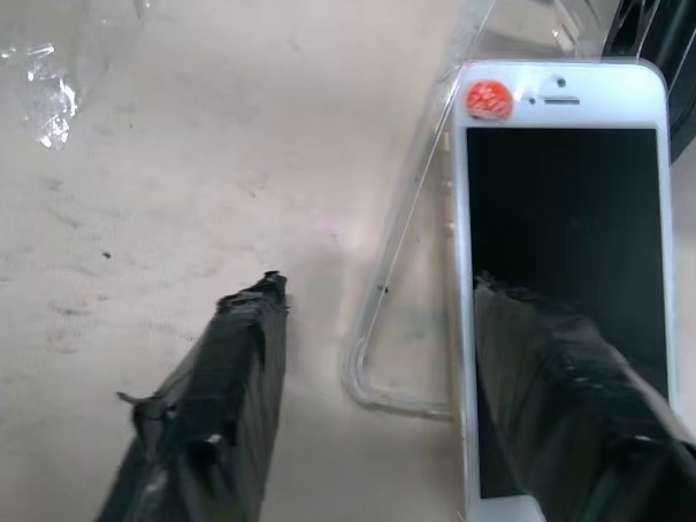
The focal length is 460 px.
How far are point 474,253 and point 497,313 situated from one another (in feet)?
0.07

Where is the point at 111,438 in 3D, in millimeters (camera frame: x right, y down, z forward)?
(-50, 37, 93)

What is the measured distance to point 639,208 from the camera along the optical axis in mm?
120

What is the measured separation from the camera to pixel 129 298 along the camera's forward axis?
9.8cm

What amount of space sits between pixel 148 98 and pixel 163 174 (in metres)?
0.02

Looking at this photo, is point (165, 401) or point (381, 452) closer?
point (165, 401)

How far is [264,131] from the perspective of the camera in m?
0.11

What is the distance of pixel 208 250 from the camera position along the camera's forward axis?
4.07 inches

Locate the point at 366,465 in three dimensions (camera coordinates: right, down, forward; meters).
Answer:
(0.004, 0.048, 0.107)

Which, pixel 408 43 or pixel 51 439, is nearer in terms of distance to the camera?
pixel 51 439

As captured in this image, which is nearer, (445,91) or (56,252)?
(56,252)

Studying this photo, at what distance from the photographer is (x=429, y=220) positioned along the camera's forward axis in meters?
0.12

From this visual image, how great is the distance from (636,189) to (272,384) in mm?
104

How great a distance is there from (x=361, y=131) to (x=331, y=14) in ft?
0.10

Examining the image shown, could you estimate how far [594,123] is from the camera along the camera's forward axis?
116mm

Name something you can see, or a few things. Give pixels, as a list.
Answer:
- white smartphone [564,251]

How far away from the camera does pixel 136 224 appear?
0.328 ft

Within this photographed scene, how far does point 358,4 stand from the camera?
0.393 feet
